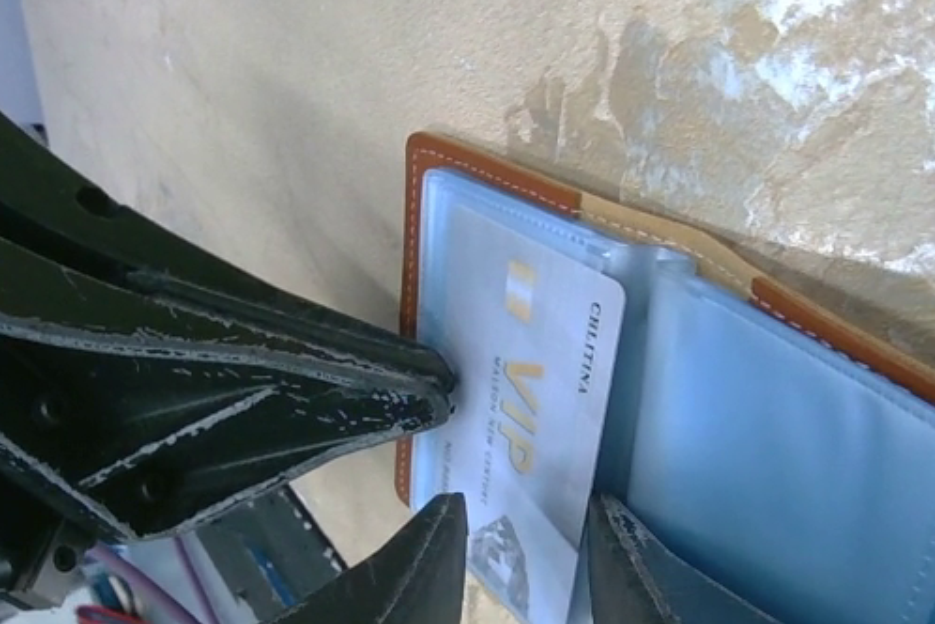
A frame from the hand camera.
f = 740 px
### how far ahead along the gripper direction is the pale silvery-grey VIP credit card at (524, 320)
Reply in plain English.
The pale silvery-grey VIP credit card at (524, 320) is 2.5 centimeters ahead.

